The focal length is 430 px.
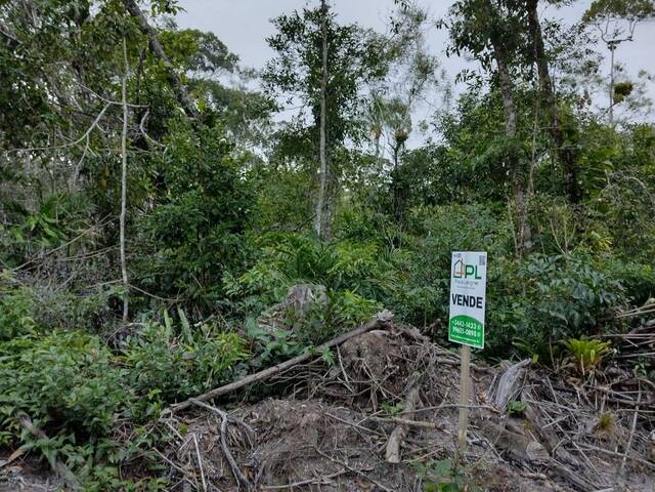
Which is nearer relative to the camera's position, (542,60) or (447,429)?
(447,429)

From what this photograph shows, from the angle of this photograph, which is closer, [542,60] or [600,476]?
[600,476]

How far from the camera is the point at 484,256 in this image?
272 centimetres

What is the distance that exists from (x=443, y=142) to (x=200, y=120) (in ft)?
22.8

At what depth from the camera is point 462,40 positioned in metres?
7.82

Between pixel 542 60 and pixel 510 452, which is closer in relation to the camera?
pixel 510 452

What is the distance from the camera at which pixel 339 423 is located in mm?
2877

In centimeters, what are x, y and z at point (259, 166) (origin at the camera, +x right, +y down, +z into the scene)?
(-88, -102, 550)

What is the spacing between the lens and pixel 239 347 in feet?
11.0

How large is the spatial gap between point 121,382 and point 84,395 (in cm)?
42

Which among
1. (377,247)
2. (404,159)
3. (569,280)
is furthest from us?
(404,159)

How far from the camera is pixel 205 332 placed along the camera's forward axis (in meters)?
3.76

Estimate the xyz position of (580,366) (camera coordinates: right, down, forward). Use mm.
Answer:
(2251, 1069, 3791)

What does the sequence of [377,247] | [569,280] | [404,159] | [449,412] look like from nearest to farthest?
[449,412] → [569,280] → [377,247] → [404,159]

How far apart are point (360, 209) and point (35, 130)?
7627 millimetres

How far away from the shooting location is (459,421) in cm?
285

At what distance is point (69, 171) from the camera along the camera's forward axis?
5629mm

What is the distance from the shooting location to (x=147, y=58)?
20.6 feet

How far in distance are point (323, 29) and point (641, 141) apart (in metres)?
7.73

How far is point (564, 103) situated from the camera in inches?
327

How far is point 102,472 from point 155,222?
3.10 metres

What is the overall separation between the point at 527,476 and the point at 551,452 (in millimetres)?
399

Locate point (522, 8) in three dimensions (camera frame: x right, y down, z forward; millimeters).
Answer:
(3363, -4087, 7359)
